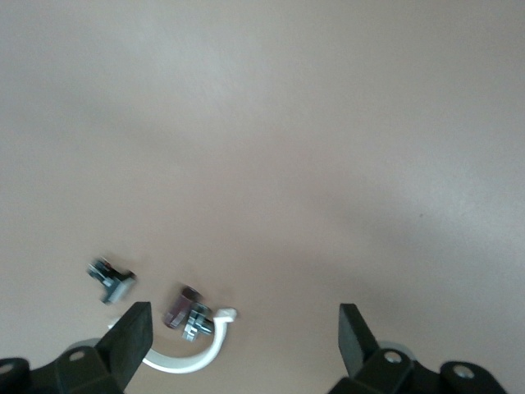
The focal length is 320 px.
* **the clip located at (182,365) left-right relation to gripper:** Left
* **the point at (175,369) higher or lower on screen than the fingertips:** Lower
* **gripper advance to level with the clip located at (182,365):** 32.1 centimetres
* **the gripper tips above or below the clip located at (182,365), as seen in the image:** Above
